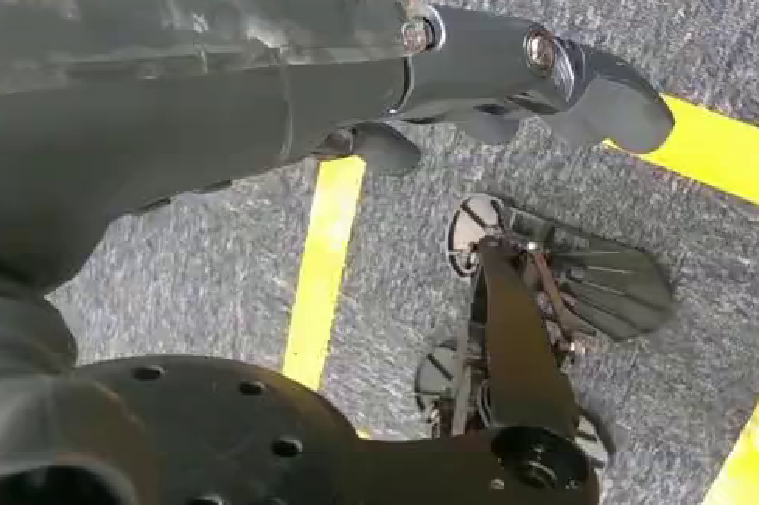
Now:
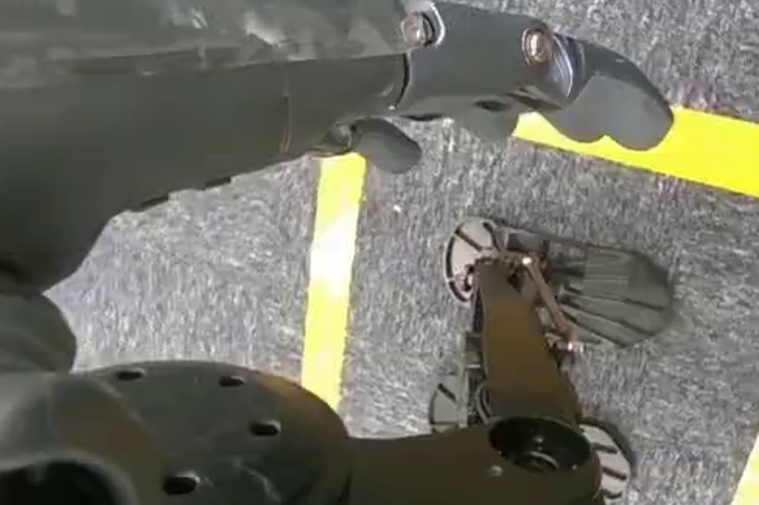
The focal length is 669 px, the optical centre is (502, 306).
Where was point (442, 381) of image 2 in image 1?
[432, 351]
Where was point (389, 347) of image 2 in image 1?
[381, 311]
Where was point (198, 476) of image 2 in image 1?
[220, 499]
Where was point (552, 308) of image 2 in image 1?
[552, 295]
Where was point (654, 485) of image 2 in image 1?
[629, 475]
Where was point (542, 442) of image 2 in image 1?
[541, 452]
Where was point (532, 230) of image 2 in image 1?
[539, 214]
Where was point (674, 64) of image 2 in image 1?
[704, 64]
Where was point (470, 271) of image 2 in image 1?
[473, 249]
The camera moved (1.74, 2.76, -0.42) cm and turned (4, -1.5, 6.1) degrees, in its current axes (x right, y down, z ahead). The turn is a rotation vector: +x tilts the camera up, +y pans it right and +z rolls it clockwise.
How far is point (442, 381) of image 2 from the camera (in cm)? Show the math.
Same point in image 1: (432, 351)
Lens distortion: small
With the camera's turn undone = (432, 351) rotated by (-4, 1.5, -6.1) degrees = (457, 404)
Disparity in y = 404 − 381 = 23 px
Pixels from centre = 404 − 306 = 98 px
Depth = (focal length × move down − pixels from centre × move ahead) / disparity = (669 × 2.76 − 98 × (-0.42)) / 23 = (1846.44 − (-41.16)) / 23 = 1887.6 / 23 = 82.1 cm
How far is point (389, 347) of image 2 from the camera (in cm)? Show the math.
Same point in image 1: (381, 311)
Lens distortion: small
With the camera's turn undone = (381, 311) rotated by (-4, 1.5, -6.1) degrees = (402, 370)
Disparity in y = 370 − 347 = 23 px
Pixels from centre = 370 − 306 = 64 px
Depth = (focal length × move down − pixels from centre × move ahead) / disparity = (669 × 2.76 − 64 × (-0.42)) / 23 = (1846.44 − (-26.88)) / 23 = 1873.32 / 23 = 81.4 cm
